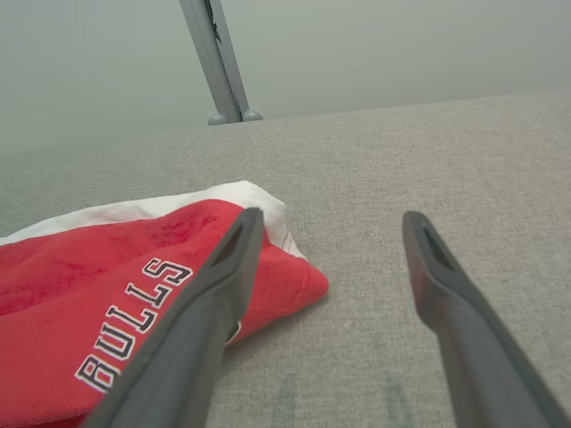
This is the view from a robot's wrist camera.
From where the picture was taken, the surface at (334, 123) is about 14.1 inches away.
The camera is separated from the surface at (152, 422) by 2.3 inches.
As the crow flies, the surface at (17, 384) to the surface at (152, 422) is 5.5 inches.
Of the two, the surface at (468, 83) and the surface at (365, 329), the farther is the surface at (468, 83).
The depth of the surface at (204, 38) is 24.2 inches.
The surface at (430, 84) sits 23.7 inches from the camera.
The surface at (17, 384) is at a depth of 6.2 inches.
